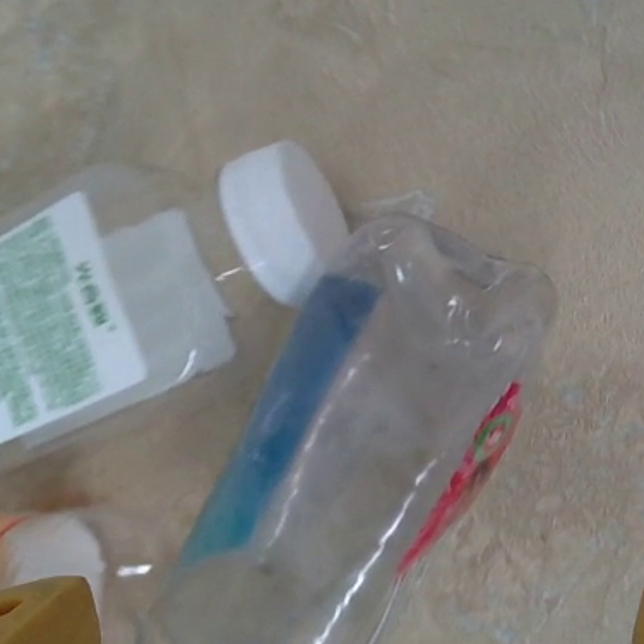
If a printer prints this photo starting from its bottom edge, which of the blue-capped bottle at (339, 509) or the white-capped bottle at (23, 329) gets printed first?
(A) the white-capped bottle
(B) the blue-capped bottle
(B) the blue-capped bottle
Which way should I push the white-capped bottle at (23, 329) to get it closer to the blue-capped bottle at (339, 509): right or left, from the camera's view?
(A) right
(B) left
(A) right
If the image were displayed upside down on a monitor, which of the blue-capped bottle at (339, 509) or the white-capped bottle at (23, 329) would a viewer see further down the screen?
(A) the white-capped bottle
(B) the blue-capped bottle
(A) the white-capped bottle
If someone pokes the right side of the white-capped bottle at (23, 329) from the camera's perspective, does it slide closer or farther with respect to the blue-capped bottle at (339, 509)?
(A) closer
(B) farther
(B) farther
